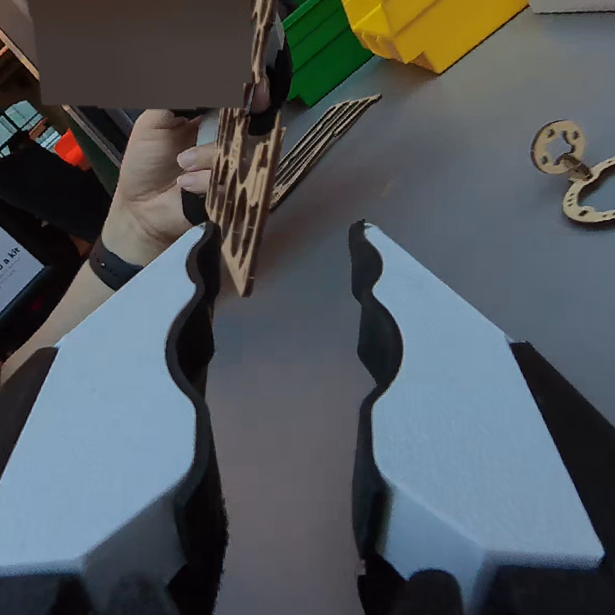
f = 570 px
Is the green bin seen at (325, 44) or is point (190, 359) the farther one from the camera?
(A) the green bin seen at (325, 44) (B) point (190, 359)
(A) the green bin seen at (325, 44)
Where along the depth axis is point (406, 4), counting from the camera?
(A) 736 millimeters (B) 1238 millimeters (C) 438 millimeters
(C) 438 millimeters
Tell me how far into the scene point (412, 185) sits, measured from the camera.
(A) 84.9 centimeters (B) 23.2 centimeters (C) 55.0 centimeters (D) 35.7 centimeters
(D) 35.7 centimeters
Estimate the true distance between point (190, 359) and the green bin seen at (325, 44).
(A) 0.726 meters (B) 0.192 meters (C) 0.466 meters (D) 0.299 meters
(A) 0.726 meters
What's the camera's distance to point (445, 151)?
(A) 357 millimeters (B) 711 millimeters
(A) 357 millimeters
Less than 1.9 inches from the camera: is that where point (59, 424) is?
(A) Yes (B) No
(B) No
